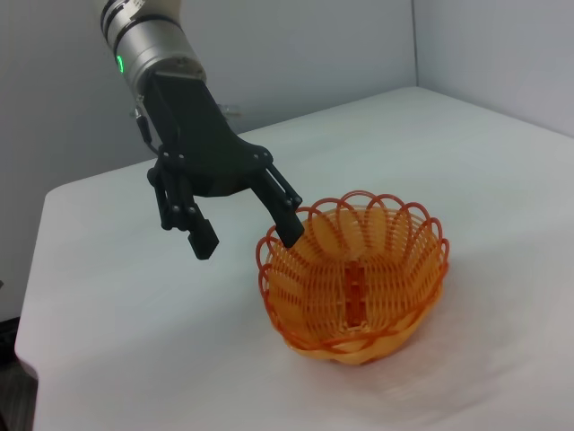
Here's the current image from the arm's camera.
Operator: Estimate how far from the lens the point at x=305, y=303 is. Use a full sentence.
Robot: From the lens, the point at x=305, y=303 is about 403 mm away.
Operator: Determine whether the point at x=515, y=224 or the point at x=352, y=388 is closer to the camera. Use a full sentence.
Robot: When the point at x=515, y=224 and the point at x=352, y=388 are compared by distance to the camera, the closer is the point at x=352, y=388.
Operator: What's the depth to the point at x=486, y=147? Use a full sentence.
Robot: Along the camera's viewing axis, the point at x=486, y=147 is 613 mm out.
